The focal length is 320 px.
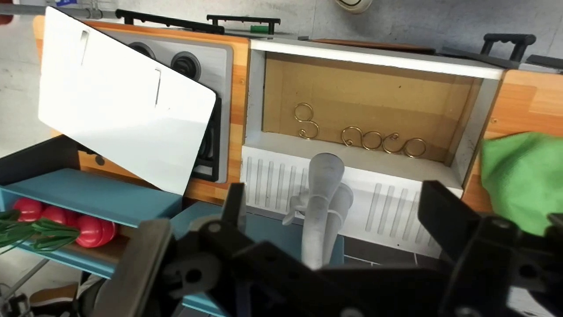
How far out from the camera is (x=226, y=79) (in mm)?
477

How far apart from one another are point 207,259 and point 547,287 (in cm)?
10.7

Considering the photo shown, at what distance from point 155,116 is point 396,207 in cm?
39.1

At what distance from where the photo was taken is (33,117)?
1441 mm

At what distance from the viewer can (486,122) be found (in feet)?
1.338

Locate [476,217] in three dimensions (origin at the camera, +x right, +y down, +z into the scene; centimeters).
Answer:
(7.1, 2.1, 11.7)

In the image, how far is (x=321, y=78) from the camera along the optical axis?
1.757 feet

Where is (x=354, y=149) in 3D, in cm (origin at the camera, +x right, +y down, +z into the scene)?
(12.7, -1.7, 56.0)

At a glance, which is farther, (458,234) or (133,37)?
(133,37)

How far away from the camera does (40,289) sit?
1.937m

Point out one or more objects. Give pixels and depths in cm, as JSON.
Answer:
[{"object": "white board", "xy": [119, 101], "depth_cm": 50.8}, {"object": "sink", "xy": [373, 88], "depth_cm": 51.7}]

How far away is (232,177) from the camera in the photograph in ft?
1.801

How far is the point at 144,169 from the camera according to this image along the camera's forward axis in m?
0.539

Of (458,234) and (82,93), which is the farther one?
(82,93)

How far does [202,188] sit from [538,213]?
488mm

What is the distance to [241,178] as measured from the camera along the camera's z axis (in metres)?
0.545

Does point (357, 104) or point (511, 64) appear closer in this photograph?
point (511, 64)

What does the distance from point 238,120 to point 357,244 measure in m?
0.271
